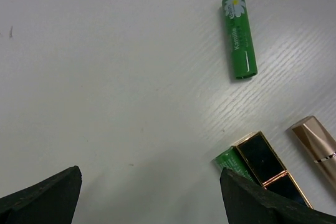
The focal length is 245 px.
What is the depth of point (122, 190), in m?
0.23
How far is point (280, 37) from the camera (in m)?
0.20
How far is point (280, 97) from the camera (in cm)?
20.5
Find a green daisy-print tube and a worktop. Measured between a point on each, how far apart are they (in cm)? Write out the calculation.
Green daisy-print tube: pixel (239, 36), depth ≈ 19.4 cm
Worktop: pixel (115, 104), depth ≈ 22.7 cm
Gap across the image ≈ 11.6 cm
Depth gap = 22.7 - 19.4 = 3.3 cm
Total distance = sqrt(gap across the image^2 + depth gap^2) = sqrt(11.6^2 + 3.3^2) = 12.1 cm
